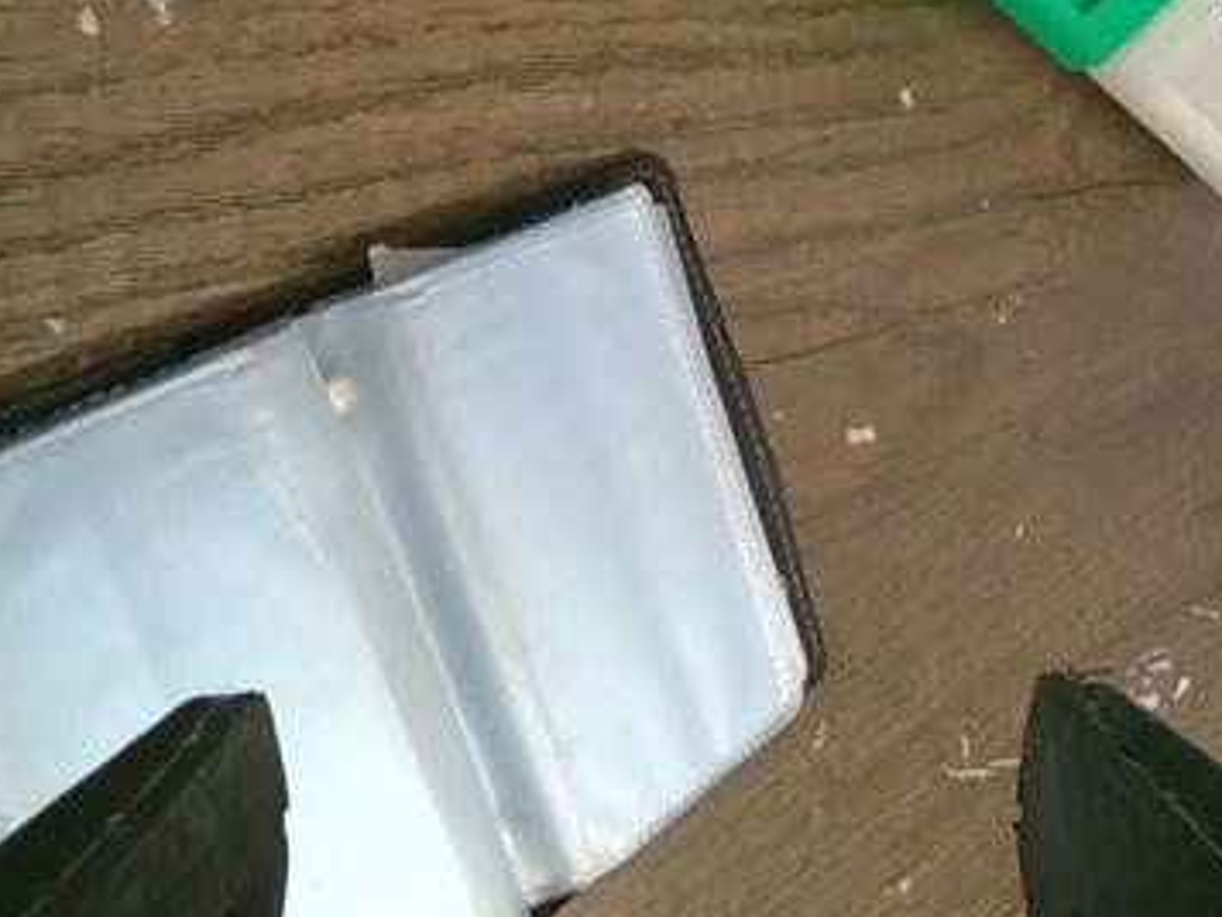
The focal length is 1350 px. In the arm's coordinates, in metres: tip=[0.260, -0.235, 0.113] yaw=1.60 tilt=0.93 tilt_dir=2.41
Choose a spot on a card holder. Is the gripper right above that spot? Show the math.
Card holder: at (461, 510)
Where the gripper would land: (136, 677)
Gap right in the image ≈ 0.048 m
Gap up in the image ≈ 0.020 m
Image right, in the arm's axes = (cos(yaw), sin(yaw)) = (cos(1.60), sin(1.60)) = (-0.029, 1.000)
Image up, in the arm's axes = (-sin(yaw), cos(yaw)) = (-1.000, -0.029)
Move = gap right · image right + gap up · image up = 0.048 · (-0.029, 1.000) + 0.020 · (-1.000, -0.029) = (-0.021, 0.047) m
Target = tip + move = (0.260, -0.235) + (-0.021, 0.047) = (0.239, -0.188) m
Length of the move = √((-0.021)² + 0.047²) = 0.051 m
Lined up (within 0.02 m)? 0.051 ≥ 0.02, so no
